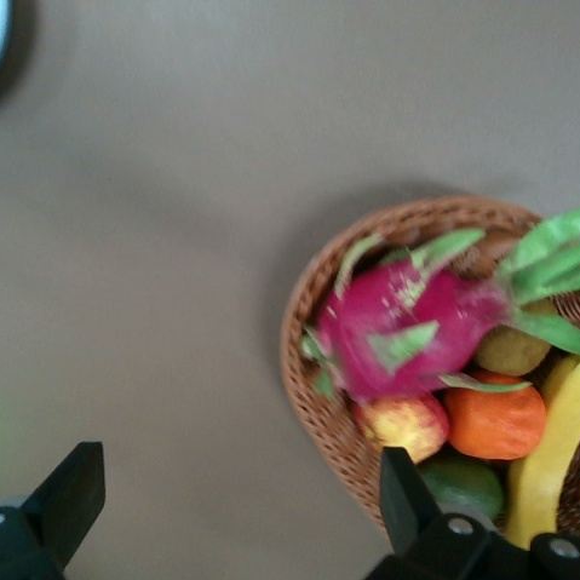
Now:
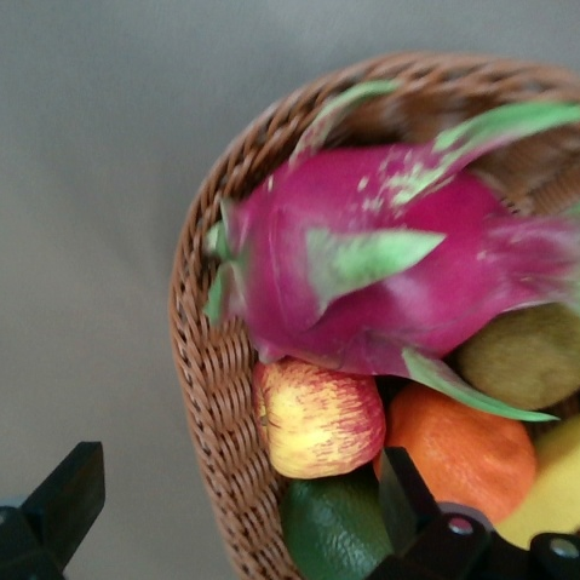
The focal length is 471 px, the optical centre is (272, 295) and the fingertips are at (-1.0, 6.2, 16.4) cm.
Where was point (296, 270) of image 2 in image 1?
[369, 359]
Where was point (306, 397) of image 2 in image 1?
[394, 417]
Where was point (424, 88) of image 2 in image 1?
[394, 229]
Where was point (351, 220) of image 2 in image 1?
[388, 325]
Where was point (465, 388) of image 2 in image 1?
[479, 384]
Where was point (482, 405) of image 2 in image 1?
[493, 388]
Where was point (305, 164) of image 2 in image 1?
[347, 296]
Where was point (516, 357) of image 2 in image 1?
[505, 347]
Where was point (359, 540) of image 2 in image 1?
[458, 489]
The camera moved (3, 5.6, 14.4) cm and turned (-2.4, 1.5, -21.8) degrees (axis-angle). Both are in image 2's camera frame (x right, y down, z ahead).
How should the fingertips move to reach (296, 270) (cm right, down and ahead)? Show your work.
Same point in image 1: (369, 359)
Lens distortion: small
With the camera's turn undone = (369, 359) rotated by (2.4, -1.5, 21.8) degrees = (329, 368)
Shift in y = 368 - 270 = 98 px
Pixels from centre = 368 - 295 = 73 px
Depth = (focal length * move down - pixels from centre * move ahead) / shift = (471 * 5.6 - 73 * 14.4) / 98 = (2637.6 - 1051.2) / 98 = 1586.4 / 98 = 16.2 cm
Right of the camera = (x - centre x) * depth / focal length = (296 - 272) * 16.2 / 471 = 0.8 cm
Down from the camera = (y - centre y) * depth / focal length = (270 - 295) * 16.2 / 471 = -0.9 cm
Offset = (right, down, depth) - fingertips = (0.8, -0.9, 16.2) - (-1.0, 6.2, 16.4) = (1.8, -7.1, -0.2) cm
Between the fingers? no
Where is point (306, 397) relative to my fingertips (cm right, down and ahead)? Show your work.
Same point in image 1: (394, 417)
Lens distortion: small
With the camera's turn undone = (394, 417) rotated by (2.4, -1.5, 21.8) degrees = (331, 430)
Shift in y = 430 - 397 = 33 px
Pixels from centre = 430 - 295 = 135 px
Depth = (focal length * move down - pixels from centre * move ahead) / shift = (471 * 5.6 - 135 * 14.4) / 33 = (2637.6 - 1944) / 33 = 693.6 / 33 = 21.0 cm
Right of the camera = (x - centre x) * depth / focal length = (306 - 272) * 21.0 / 471 = 1.5 cm
Down from the camera = (y - centre y) * depth / focal length = (397 - 295) * 21.0 / 471 = 4.5 cm
Offset = (right, down, depth) - fingertips = (1.5, 4.5, 21.0) - (-1.0, 6.2, 16.4) = (2.5, -1.7, 4.6) cm
Between the fingers? no
